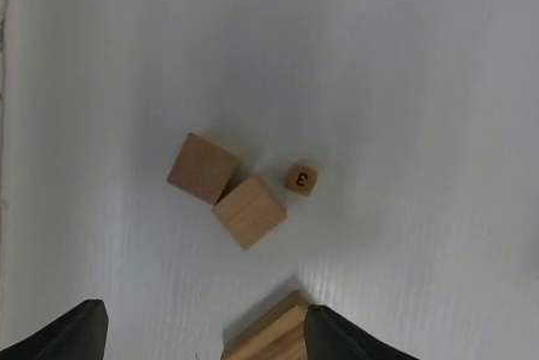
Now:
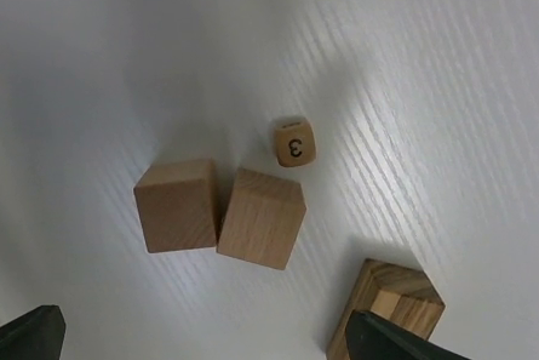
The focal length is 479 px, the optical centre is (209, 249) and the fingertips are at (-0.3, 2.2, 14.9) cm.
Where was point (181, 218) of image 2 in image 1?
[204, 171]
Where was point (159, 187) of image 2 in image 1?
[205, 142]
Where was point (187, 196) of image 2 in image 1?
[218, 160]
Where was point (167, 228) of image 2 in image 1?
[191, 172]
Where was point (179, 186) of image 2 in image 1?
[219, 150]
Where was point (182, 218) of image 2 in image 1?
[205, 172]
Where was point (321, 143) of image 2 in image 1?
[316, 192]
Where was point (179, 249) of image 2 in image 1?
[188, 191]
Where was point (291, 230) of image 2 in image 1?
[267, 226]
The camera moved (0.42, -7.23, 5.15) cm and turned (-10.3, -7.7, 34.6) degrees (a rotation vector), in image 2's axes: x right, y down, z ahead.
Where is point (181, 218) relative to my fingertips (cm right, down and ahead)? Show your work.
Match in image 1: (204, 171)
Lens distortion: small
Without the rotation = (204, 171) rotated by (10.3, 7.7, -34.6) degrees = (194, 82)
Disparity in y = 82 - 218 = -136 px
Pixels from centre = 82 - 249 = -167 px
Depth = (focal length * move down - pixels from centre * move ahead) / disparity = (479 * (-7.23) - (-167) * 5.15) / (-136) = (-3463.17 - (-860.05)) / (-136) = -2603.12 / (-136) = 19.1 cm
Right of the camera = (x - centre x) * depth / focal length = (181 - 209) * 19.1 / 479 = -1.1 cm
Down from the camera = (y - centre y) * depth / focal length = (218 - 249) * 19.1 / 479 = -1.2 cm
Offset = (right, down, depth) - fingertips = (-1.1, -1.2, 19.1) - (-0.3, 2.2, 14.9) = (-0.8, -3.4, 4.2) cm
Between the fingers? no
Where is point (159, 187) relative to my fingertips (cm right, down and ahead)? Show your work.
Match in image 1: (205, 142)
Lens distortion: small
Without the rotation = (205, 142) rotated by (10.3, 7.7, -34.6) degrees = (178, 56)
Disparity in y = 56 - 187 = -131 px
Pixels from centre = 56 - 249 = -193 px
Depth = (focal length * move down - pixels from centre * move ahead) / disparity = (479 * (-7.23) - (-193) * 5.15) / (-131) = (-3463.17 - (-993.95)) / (-131) = -2469.22 / (-131) = 18.8 cm
Right of the camera = (x - centre x) * depth / focal length = (159 - 209) * 18.8 / 479 = -2.0 cm
Down from the camera = (y - centre y) * depth / focal length = (187 - 249) * 18.8 / 479 = -2.4 cm
Offset = (right, down, depth) - fingertips = (-2.0, -2.4, 18.8) - (-0.3, 2.2, 14.9) = (-1.7, -4.6, 3.9) cm
Between the fingers? no
